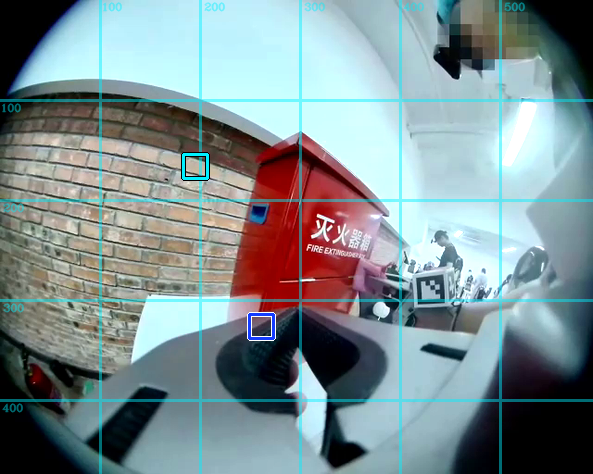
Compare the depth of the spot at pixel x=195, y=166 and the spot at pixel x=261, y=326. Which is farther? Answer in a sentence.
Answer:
The spot at pixel x=195, y=166 is further.
